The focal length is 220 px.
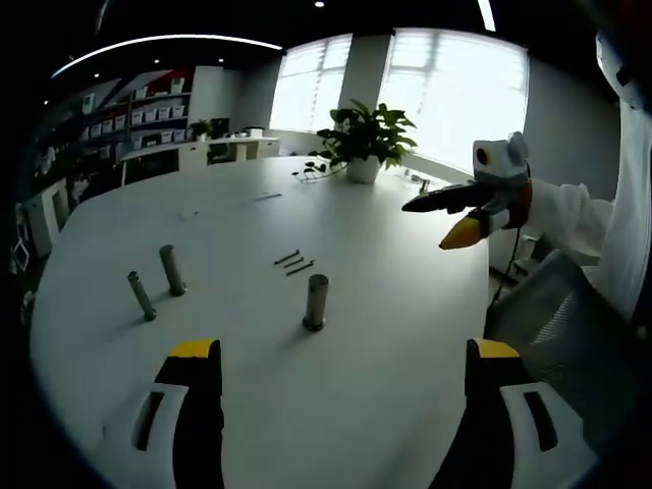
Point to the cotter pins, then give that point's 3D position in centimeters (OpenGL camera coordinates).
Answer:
(292, 263), at (-7.3, -2.2, -32.4)

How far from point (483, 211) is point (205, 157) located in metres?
2.972

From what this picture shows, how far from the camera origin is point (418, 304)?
0.291 meters

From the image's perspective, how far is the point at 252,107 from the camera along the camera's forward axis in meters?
3.761

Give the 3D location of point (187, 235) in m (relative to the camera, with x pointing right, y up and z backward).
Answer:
(-0.287, 0.024, -0.332)

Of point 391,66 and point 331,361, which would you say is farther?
point 391,66

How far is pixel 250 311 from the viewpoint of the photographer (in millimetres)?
230

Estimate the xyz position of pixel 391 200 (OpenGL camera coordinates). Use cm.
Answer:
(17.9, 17.0, -72.9)

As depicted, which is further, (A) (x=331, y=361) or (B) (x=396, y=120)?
(B) (x=396, y=120)

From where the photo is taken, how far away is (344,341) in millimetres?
220

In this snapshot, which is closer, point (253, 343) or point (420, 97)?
point (253, 343)

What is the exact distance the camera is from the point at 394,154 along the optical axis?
2.593 ft

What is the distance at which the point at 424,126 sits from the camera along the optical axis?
207.9 centimetres

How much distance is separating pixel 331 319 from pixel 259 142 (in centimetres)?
314.7

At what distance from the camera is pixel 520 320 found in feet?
0.725

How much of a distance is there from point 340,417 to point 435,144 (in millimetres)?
2583

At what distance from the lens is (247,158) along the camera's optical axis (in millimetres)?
2973

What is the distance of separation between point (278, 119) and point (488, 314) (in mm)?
4324
